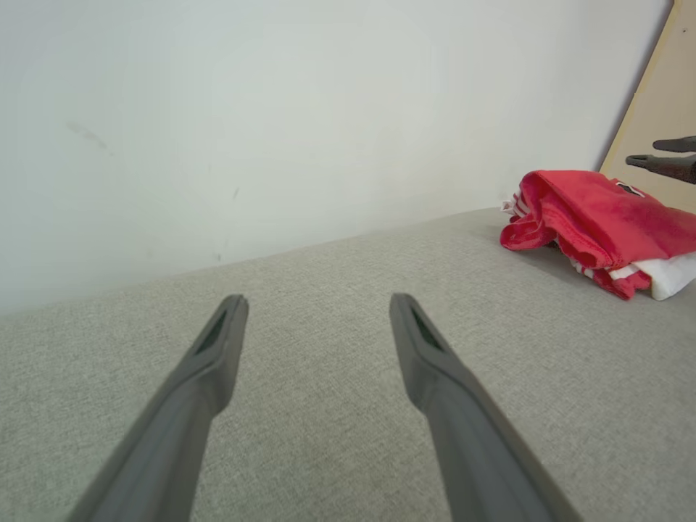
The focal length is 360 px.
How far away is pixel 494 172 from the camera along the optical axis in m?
0.84

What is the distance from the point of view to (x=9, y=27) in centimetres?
25.7

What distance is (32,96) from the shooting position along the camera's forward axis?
0.29 m

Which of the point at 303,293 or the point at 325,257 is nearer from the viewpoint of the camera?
the point at 303,293

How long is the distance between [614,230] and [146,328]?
391 millimetres

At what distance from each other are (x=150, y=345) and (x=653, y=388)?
0.30 metres

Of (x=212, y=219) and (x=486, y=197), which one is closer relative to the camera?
(x=212, y=219)

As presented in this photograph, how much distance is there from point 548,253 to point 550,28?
0.59m

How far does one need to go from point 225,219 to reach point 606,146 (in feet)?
3.96

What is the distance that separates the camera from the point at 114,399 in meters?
0.16

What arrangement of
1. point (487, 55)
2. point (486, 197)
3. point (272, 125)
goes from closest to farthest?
point (272, 125) → point (487, 55) → point (486, 197)

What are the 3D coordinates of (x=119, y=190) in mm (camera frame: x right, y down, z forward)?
(-255, -79, 371)

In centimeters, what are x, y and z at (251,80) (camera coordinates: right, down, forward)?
(-11.6, -21.8, 41.4)

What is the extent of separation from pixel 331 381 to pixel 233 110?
360mm

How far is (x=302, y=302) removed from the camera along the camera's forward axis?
0.807ft

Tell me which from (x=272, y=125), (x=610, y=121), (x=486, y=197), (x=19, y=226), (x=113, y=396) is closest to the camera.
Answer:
(x=113, y=396)

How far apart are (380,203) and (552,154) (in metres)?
0.59

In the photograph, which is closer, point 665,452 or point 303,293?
point 665,452

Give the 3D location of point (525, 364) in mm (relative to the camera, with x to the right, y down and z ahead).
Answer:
(105, 62, 224)

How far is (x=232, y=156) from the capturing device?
0.44 metres

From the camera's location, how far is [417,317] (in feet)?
0.31

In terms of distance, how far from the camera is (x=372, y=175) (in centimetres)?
61.2

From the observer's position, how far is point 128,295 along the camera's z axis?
239 mm
